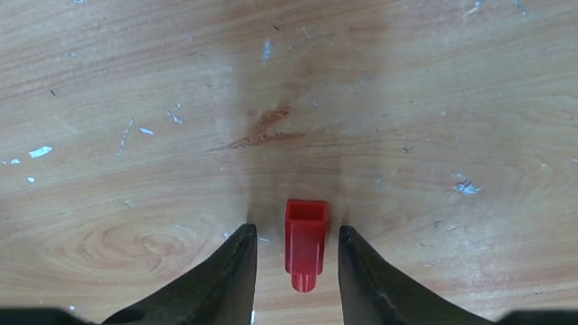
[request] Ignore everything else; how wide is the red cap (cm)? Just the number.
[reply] 1.3
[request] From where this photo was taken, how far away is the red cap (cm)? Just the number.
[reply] 14.1
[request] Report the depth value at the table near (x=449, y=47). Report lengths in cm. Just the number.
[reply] 11.3
